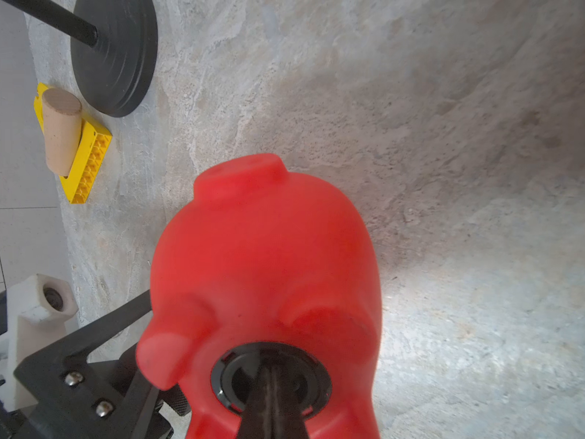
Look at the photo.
From the camera's point of view, is the spot at pixel x=115, y=233 more than 20 cm away?
1: Yes
2: No
Answer:
1
Quick one: the spot at pixel x=396, y=233 nearer the lens than the spot at pixel x=279, y=97?
1: Yes
2: No
Answer:
1
Determine whether the spot at pixel x=415, y=348 is positioned at a distance of less than 30 cm from the camera.
1: Yes
2: No
Answer:
1
Tell me: the spot at pixel x=72, y=371 or the spot at pixel x=480, y=351, which is nearer the camera?
1: the spot at pixel x=480, y=351
2: the spot at pixel x=72, y=371
Answer:
2
Please report the distance between the lens and the spot at pixel x=415, y=253.
1: 15 cm
2: 30 cm
Answer:
1
